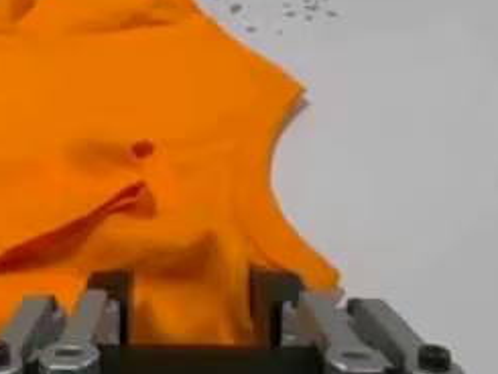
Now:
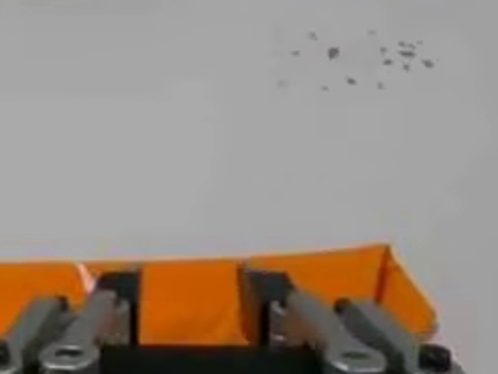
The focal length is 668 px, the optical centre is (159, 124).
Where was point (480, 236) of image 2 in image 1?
[375, 151]
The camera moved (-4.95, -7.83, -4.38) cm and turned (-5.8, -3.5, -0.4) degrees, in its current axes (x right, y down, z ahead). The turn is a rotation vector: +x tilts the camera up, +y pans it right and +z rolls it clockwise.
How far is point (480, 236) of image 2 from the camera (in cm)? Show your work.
Match in image 1: (375, 151)
Lens distortion: small
With the camera's turn undone = (375, 151) rotated by (5.8, 3.5, 0.4) degrees = (421, 85)
Shift in y = 85 - 236 = -151 px
Pixels from centre = 85 - 124 = -39 px
Depth = (focal length * move down - pixels from centre * move ahead) / shift = (668 * (-7.83) - (-39) * (-4.38)) / (-151) = (-5230.44 - 170.82) / (-151) = -5401.26 / (-151) = 35.8 cm
